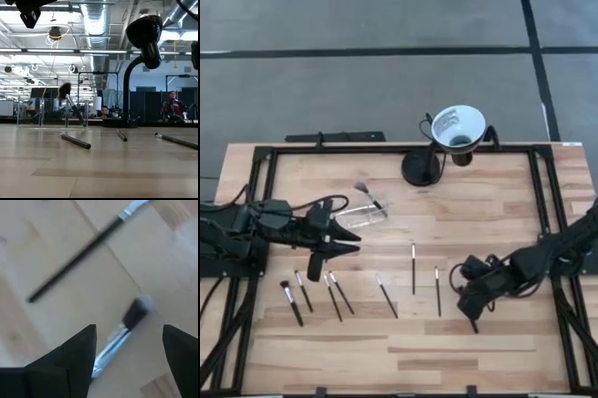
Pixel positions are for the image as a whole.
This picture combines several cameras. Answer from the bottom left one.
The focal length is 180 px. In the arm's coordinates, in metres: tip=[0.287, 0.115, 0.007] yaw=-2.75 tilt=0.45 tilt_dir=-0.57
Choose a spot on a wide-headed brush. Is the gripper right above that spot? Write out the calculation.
Wide-headed brush: at (129, 314)
Spot straight below the gripper: (135, 324)
Gap right in the picture: about -0.005 m
Gap up in the picture: about 0.007 m
Picture right, in the arm's axes = (cos(yaw), sin(yaw)) = (cos(-2.75), sin(-2.75)) = (-0.924, -0.382)
Picture up, in the arm's axes = (-sin(yaw), cos(yaw)) = (0.382, -0.924)
Move = gap right * picture right + gap up * picture up = -0.005 * (-0.924, -0.382) + 0.007 * (0.382, -0.924) = (0.007, -0.005) m
New position = tip + move = (0.287, 0.115) + (0.007, -0.005) = (0.294, 0.110) m
Length of the move = sqrt(0.007^2 + (-0.005)^2) = 0.009 m
Lined up (within 0.02 m)? 0.009 < 0.02, so yes
